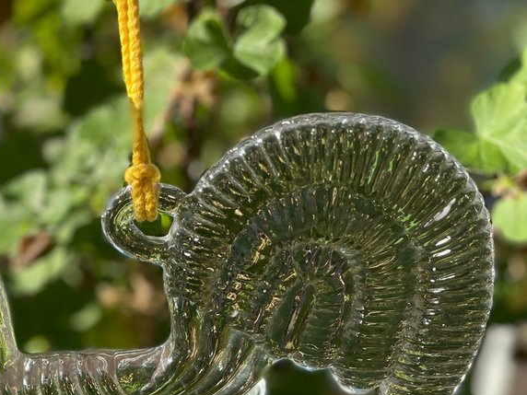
The maximum extent of the cord knot is roughly 1.1 centimeters.
The distance separating the cord knot located at (x=144, y=190) and the glass rooster ornament located at (x=229, y=280) is roughly 2.4 centimeters.
From the lens, the glass rooster ornament is about 23.6 centimeters away.
The cord knot sits 23.2 centimeters from the camera.
